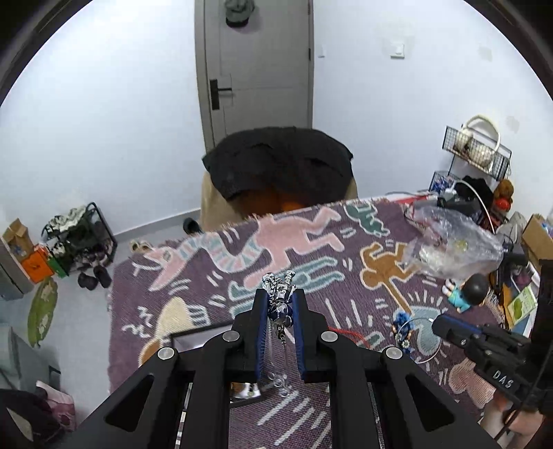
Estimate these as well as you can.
**I want to know how far the dark blue stone at x=278, y=304 is from the camera. Use inches.**
4.9 inches

**What's the range from the camera to point x=233, y=400 (inches)?**
8.9 inches

**Point x=170, y=175 is how far from the camera (inches)?**
56.7 inches

**Quick check: how far is point x=194, y=222 from the dark blue stone at x=278, y=304 (inches)?**
65.0 inches

**Compute the depth of point x=302, y=345 in camera coordinates. Use inches.**
3.0 inches

